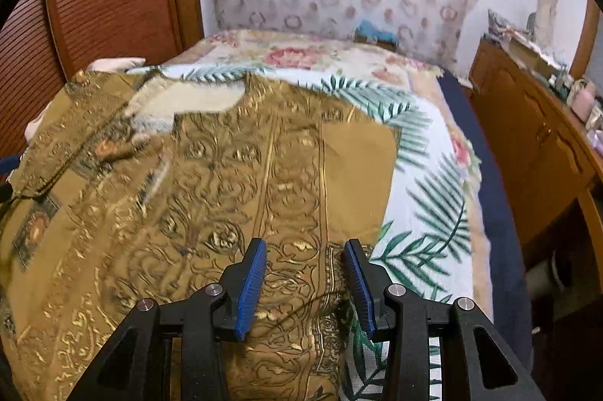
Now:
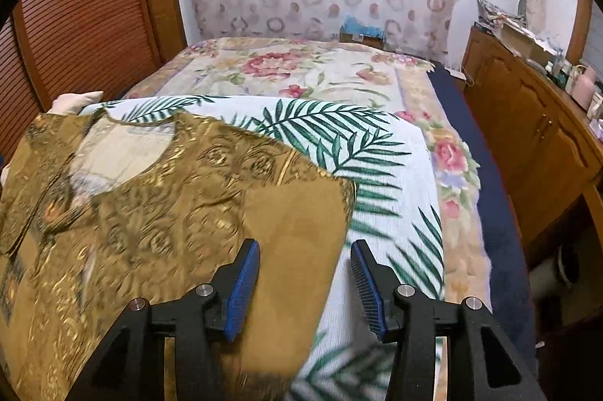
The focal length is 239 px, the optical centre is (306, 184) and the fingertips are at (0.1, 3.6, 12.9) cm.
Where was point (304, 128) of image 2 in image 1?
[355, 95]
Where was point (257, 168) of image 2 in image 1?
[327, 115]
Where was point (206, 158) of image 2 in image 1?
[281, 106]
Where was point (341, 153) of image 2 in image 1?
[385, 114]
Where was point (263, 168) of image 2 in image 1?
[332, 115]
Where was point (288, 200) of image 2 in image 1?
[353, 133]
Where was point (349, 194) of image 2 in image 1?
[397, 137]
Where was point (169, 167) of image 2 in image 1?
[254, 105]
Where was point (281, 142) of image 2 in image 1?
[344, 100]
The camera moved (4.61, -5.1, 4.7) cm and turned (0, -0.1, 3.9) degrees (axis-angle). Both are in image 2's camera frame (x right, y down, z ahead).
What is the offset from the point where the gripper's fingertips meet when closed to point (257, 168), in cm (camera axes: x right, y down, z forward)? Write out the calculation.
Same point in image 1: (327, 115)
Lens distortion: small
Without the rotation = (327, 115) rotated by (0, 0.1, -3.9) degrees = (323, 114)
Disparity in x = 323 - 257 = 66 px
Pixels from centre = 323 - 306 = 17 px
Depth = (focal length × move right - pixels from centre × move ahead) / disparity = (239 × 4.61 - 17 × 4.7) / 66 = (1101.79 - 79.9) / 66 = 1021.89 / 66 = 15.5 cm
Right of the camera = (x - centre x) × depth / focal length = (257 - 306) × 15.5 / 239 = -3.2 cm
Down from the camera = (y - centre y) × depth / focal length = (168 - 184) × 15.5 / 239 = -1.0 cm
From the fingertips = (right, down, depth) - fingertips = (-3.2, -1.0, 15.5) - (0.1, 3.6, 12.9) = (-3.3, -4.6, 2.6) cm
Is that point where the fingertips would close? no
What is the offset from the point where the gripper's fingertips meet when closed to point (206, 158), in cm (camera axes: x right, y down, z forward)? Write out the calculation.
Same point in image 1: (281, 106)
Lens distortion: too large to triangulate
Depth by eye ≈ 16.0 cm
Right of the camera ≈ -7.2 cm
Down from the camera ≈ -1.9 cm
From the fingertips = (right, down, depth) - fingertips = (-7.2, -1.9, 16.0) - (0.1, 3.6, 12.9) = (-7.3, -5.5, 3.1) cm
Is that point where the fingertips would close? no
